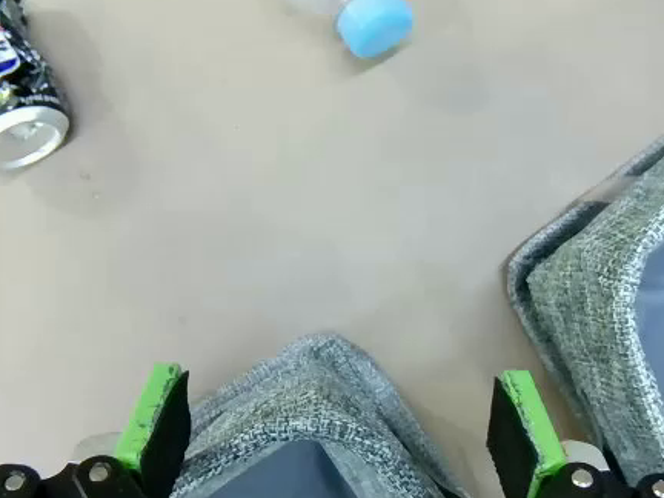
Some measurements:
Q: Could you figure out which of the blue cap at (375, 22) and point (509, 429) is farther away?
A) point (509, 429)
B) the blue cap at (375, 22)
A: B) the blue cap at (375, 22)
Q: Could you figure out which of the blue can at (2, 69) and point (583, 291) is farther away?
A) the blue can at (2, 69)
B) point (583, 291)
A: A) the blue can at (2, 69)
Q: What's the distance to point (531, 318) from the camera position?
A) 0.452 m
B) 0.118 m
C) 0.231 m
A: C) 0.231 m
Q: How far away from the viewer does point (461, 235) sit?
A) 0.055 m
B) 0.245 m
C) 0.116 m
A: B) 0.245 m
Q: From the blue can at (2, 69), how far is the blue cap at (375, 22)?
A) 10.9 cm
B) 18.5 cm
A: B) 18.5 cm
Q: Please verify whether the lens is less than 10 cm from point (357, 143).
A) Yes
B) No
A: B) No
